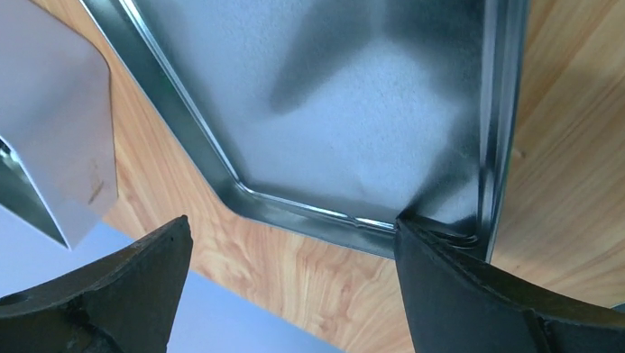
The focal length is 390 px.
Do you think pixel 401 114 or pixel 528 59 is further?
pixel 401 114

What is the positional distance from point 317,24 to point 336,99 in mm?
24

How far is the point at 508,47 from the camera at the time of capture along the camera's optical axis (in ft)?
0.26

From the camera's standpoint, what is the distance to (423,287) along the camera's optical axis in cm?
11.5

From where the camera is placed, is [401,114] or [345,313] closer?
[401,114]

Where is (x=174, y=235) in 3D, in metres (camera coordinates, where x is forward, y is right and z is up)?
(0.122, -0.044, -0.019)

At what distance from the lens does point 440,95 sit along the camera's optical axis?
0.317 ft

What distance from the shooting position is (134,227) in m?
0.35

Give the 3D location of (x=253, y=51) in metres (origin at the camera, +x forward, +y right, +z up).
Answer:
(0.114, -0.017, 0.037)

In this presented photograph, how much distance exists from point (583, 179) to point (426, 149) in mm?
39

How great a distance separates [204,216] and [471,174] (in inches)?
7.02

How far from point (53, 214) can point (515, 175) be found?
0.21 meters

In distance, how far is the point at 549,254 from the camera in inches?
5.07

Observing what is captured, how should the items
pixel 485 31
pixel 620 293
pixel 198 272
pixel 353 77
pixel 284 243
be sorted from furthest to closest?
pixel 198 272 > pixel 284 243 > pixel 620 293 > pixel 353 77 > pixel 485 31

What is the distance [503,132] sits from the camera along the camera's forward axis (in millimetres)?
96

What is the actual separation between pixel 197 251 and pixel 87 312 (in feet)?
0.83

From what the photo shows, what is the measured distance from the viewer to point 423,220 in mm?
140

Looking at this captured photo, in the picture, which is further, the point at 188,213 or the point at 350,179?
the point at 188,213

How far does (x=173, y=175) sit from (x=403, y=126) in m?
0.15

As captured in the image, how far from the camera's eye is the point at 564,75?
0.08m

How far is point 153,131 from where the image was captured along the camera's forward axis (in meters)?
0.19

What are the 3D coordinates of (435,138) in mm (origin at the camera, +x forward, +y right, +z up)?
(108, 33, 10)

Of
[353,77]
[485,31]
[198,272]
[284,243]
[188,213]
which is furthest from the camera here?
[198,272]
